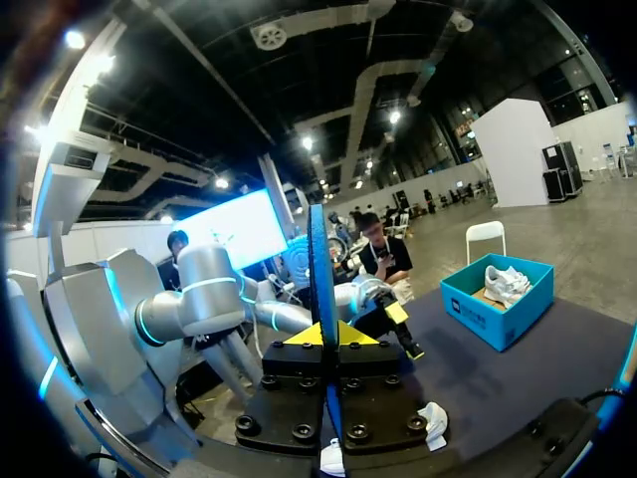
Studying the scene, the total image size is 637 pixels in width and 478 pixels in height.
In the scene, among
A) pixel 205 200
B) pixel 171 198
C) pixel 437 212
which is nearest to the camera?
pixel 171 198

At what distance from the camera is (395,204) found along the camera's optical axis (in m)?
7.112

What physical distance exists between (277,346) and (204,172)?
6727mm

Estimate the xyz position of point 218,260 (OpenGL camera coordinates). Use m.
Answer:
(-0.227, -0.031, -0.373)

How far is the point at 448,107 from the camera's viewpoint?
18.519 feet

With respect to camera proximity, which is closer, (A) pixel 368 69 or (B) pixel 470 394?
(B) pixel 470 394

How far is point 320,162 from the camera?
6.992 m

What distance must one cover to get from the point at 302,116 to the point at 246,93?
1.962m

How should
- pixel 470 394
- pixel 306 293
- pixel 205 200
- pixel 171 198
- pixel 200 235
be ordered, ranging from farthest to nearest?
pixel 205 200 → pixel 171 198 → pixel 306 293 → pixel 200 235 → pixel 470 394

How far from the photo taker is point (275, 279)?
433.9 cm

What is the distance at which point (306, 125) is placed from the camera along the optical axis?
5.568 m

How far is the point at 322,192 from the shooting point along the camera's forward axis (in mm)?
7053

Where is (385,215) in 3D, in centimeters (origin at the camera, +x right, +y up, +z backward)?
(177.9, 97.7, -679.7)

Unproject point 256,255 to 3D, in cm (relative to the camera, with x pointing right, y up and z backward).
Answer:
(-71.2, -9.9, -187.4)

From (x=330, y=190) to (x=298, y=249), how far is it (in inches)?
167.98

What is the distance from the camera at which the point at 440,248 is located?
12.963 ft

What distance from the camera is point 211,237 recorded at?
1.713m

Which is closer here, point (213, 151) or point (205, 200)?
point (213, 151)

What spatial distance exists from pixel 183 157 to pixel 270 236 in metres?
4.733

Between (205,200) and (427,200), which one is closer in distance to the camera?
(205,200)

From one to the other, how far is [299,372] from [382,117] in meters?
7.708

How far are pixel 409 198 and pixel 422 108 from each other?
3.613 m

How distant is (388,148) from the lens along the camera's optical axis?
7.192 m
